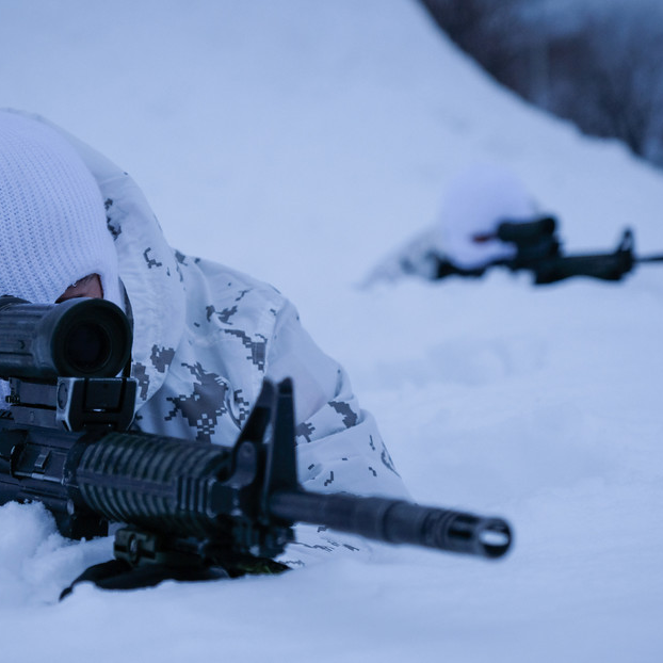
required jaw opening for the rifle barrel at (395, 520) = 0.9 inches
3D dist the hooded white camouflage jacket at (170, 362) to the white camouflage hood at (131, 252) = 3.9 inches
